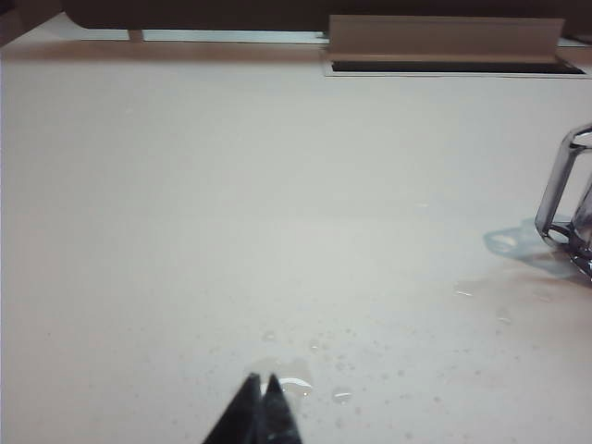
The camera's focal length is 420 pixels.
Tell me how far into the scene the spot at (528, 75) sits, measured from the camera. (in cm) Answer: 61.9 centimeters.
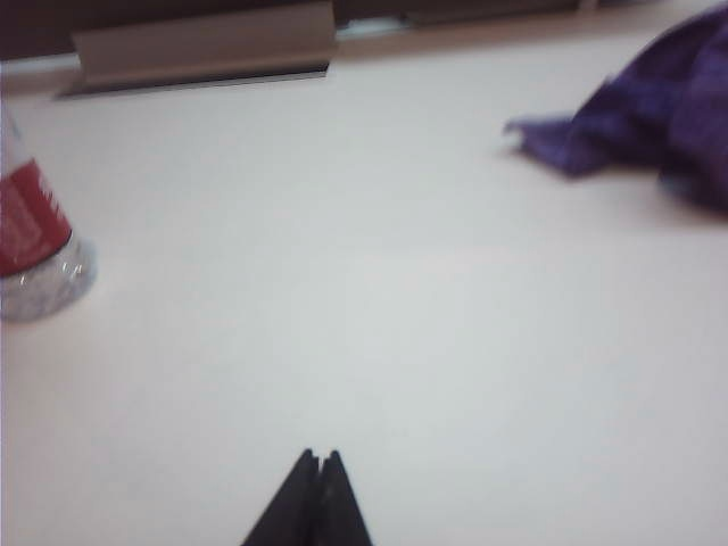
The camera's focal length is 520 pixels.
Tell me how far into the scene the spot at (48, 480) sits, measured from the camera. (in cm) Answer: 23.2 centimeters.
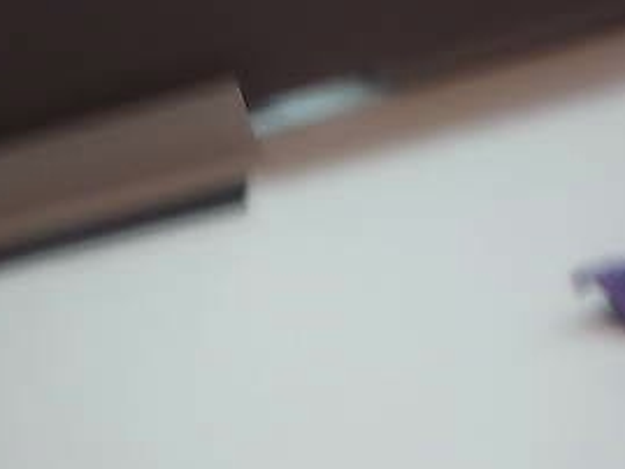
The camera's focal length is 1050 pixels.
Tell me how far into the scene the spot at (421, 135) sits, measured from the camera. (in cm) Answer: 71.6 centimeters.
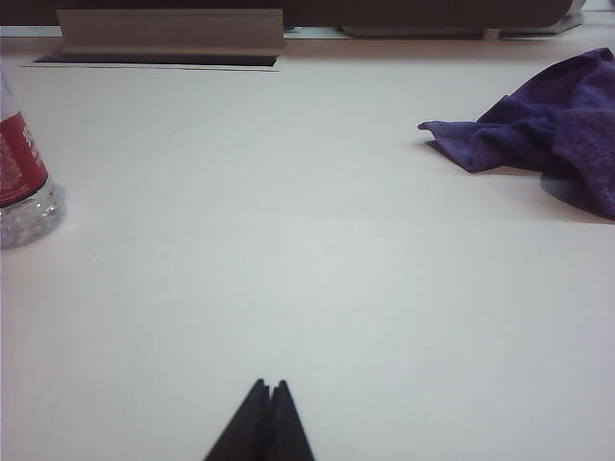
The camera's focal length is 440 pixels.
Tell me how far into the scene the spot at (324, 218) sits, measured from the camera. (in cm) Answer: 33.6 centimeters.
